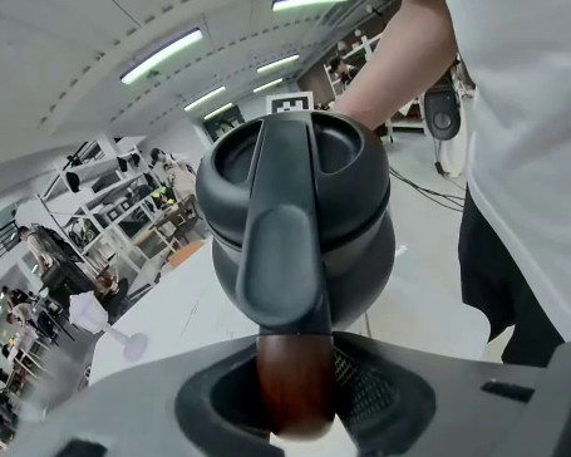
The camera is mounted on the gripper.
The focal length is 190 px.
**Question:** Point x=142, y=187 vs point x=198, y=280: is the first one farther from the camera?
A: No B: Yes
**Answer:** B

**Question:** How far away from the viewer does point x=245, y=363 sit?
A: 6 cm B: 3 cm
**Answer:** A

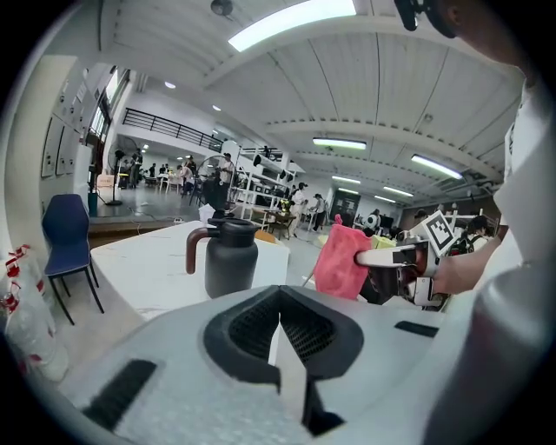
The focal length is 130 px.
**Question:** Point x=250, y=175 vs point x=224, y=277: is the first one farther from the camera?
A: Yes B: No
**Answer:** A

**Question:** How far away from the viewer does the kettle at pixel x=228, y=260 sit?
A: 19 cm B: 40 cm C: 27 cm D: 13 cm
**Answer:** C

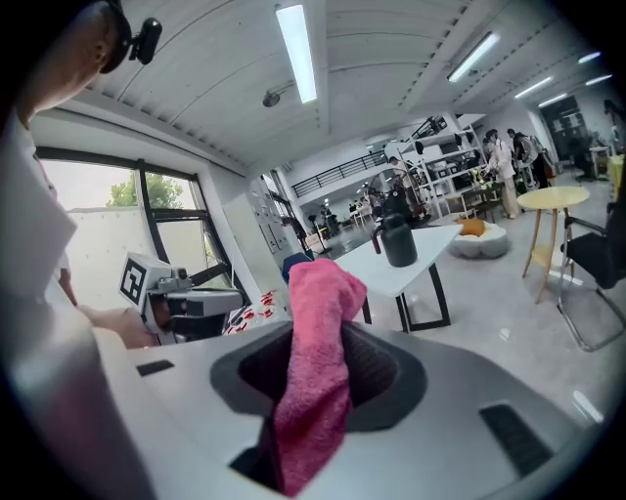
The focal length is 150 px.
**Question:** Point x=265, y=162 vs point x=211, y=253: is the first one farther from the camera?
A: Yes B: No
**Answer:** A

**Question:** How far away from the viewer does point x=259, y=254 sit?
A: 108 cm B: 193 cm C: 60 cm D: 346 cm
**Answer:** B

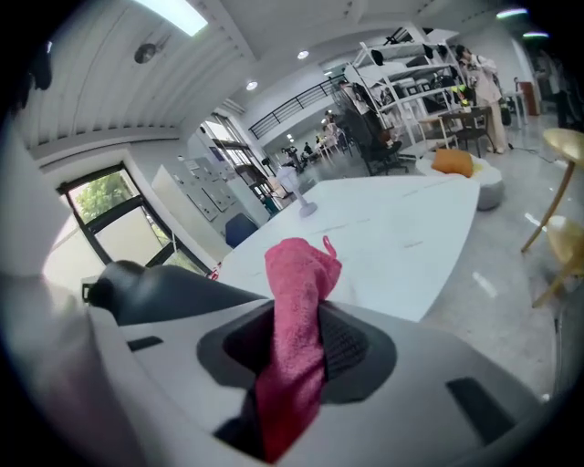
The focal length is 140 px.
**Question:** The pink cloth at pixel x=297, y=337 vs point x=415, y=233: is the first one farther from the camera?
A: No B: Yes
**Answer:** A

**Question:** How far away from the viewer does point x=396, y=308 sit?
A: 23 cm B: 71 cm C: 13 cm D: 40 cm
**Answer:** C

